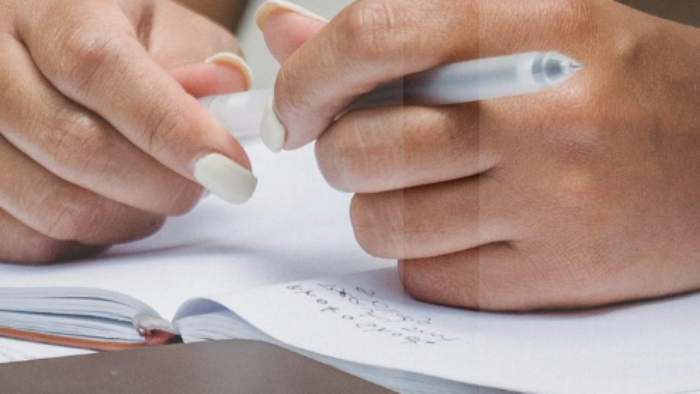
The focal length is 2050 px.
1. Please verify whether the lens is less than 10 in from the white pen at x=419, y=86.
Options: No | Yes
No
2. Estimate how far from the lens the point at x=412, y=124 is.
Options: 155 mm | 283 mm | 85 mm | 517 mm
517 mm
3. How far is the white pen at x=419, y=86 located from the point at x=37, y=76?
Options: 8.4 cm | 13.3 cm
13.3 cm
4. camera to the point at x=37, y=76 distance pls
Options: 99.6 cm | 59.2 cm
59.2 cm
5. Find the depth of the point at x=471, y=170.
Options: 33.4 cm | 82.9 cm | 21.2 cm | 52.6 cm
52.6 cm
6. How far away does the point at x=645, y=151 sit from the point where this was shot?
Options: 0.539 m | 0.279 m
0.539 m
